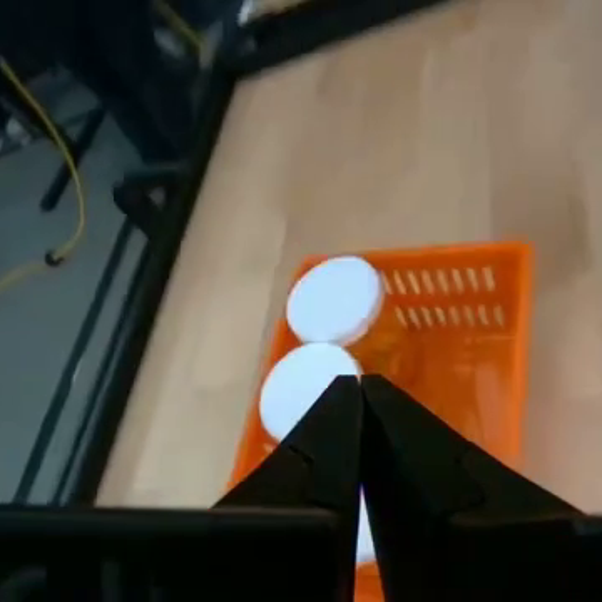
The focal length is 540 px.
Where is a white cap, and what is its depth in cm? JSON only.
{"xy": [338, 293], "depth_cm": 24.2}
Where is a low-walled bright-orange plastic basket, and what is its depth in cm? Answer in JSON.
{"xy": [460, 285], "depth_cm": 24.8}
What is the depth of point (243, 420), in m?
0.310
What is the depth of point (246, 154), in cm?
45.9
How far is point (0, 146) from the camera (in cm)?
334.1
